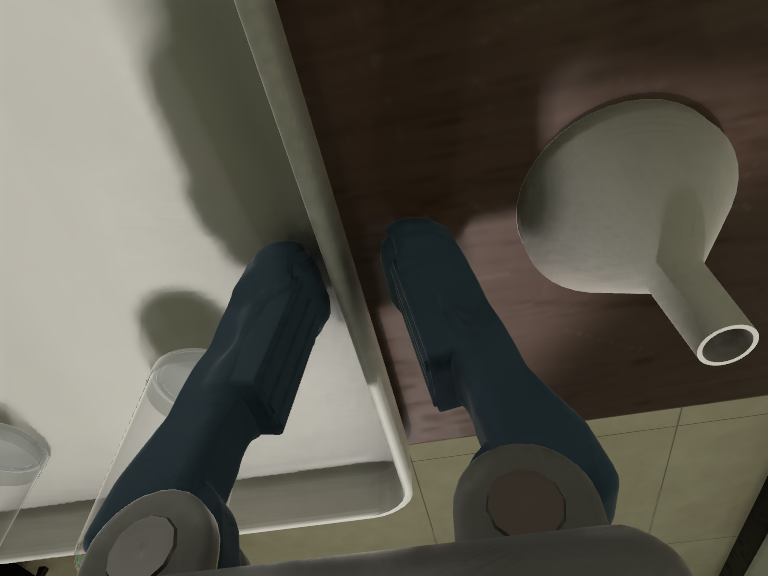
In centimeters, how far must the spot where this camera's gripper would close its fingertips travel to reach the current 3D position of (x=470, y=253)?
3.1

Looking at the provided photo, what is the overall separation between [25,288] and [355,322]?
88 mm

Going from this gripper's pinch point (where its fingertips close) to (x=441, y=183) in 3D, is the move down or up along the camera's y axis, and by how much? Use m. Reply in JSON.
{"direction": "up", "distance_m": 0.020}

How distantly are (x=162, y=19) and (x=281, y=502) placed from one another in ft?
0.504

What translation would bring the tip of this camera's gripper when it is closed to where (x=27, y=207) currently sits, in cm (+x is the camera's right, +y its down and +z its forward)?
(-7.5, -1.4, -0.5)

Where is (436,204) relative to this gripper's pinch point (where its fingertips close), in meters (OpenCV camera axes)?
(0.020, -0.015, 0.000)

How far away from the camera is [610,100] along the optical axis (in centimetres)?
10.8

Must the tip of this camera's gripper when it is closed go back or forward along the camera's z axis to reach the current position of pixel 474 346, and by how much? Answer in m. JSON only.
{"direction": "back", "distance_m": 0.038}

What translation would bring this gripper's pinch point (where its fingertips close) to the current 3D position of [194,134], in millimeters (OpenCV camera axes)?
(-33, -28, -15)

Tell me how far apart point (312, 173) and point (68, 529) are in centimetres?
18.1

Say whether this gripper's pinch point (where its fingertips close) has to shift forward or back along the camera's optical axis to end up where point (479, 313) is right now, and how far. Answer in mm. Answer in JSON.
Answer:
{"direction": "back", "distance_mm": 30}

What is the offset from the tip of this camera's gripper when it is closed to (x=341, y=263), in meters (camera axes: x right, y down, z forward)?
(-0.002, -0.001, -0.013)

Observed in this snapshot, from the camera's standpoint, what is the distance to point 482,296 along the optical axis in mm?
97

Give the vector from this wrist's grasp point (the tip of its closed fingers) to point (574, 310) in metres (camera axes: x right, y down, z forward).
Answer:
(0.061, 0.011, 0.023)

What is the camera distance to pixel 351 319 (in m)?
0.116

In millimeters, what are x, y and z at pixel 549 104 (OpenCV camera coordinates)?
(35, -39, 109)

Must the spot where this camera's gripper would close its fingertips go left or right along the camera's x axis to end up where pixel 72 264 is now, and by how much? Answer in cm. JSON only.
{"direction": "left", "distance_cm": 7.1}

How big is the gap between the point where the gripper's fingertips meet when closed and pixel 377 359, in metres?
0.028

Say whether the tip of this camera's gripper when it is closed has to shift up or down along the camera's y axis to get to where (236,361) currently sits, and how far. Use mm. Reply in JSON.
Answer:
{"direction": "down", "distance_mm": 18}

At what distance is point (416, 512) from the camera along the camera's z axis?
1.812 metres
